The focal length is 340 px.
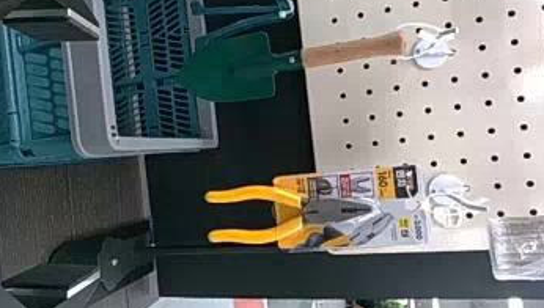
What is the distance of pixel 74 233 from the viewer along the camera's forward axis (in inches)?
15.23

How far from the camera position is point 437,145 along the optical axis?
1.240ft

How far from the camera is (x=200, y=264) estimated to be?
1.629ft

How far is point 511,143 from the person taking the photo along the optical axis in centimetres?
36.1

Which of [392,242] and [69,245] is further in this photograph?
[69,245]

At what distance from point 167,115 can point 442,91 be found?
0.326 metres

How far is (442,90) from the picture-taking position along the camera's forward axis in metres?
0.374

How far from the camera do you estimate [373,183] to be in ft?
1.034

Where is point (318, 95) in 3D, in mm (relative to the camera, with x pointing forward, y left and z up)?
(408, -55, 70)

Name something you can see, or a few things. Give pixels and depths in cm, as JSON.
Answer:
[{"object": "printed card", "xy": [412, 179], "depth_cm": 30.8}, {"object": "pliers", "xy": [253, 194], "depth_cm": 32.9}]

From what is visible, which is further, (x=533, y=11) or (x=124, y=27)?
(x=124, y=27)

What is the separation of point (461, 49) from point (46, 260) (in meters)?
0.492

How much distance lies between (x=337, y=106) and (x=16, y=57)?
31.1cm

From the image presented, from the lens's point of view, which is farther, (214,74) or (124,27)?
(124,27)

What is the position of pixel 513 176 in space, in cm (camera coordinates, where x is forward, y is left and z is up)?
(36.1, -25.0, -2.4)

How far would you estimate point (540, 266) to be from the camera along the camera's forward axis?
0.270 metres

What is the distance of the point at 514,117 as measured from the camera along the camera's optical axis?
0.359m

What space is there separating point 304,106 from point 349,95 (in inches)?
2.52
